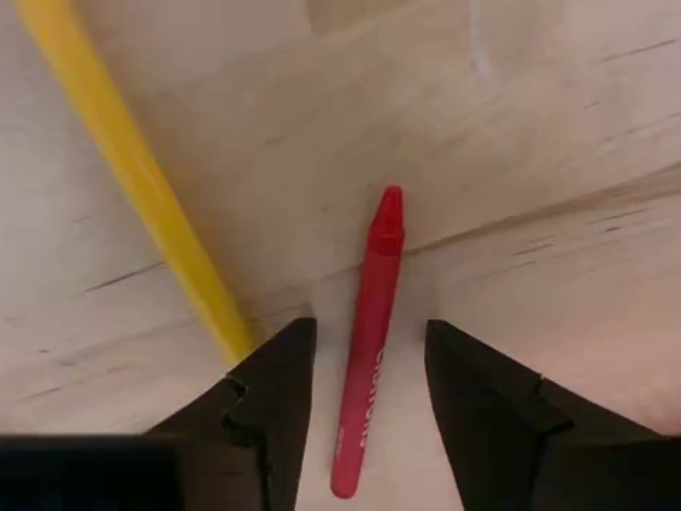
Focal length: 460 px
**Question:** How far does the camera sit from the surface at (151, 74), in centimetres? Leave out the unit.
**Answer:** 7.9

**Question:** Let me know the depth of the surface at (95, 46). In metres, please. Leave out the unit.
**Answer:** 0.077

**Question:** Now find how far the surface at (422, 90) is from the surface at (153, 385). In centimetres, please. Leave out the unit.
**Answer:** 9.0

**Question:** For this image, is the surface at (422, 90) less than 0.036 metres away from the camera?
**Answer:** no

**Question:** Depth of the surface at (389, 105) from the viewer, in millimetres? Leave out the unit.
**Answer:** 84

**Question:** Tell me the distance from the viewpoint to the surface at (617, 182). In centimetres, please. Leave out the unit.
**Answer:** 9.3

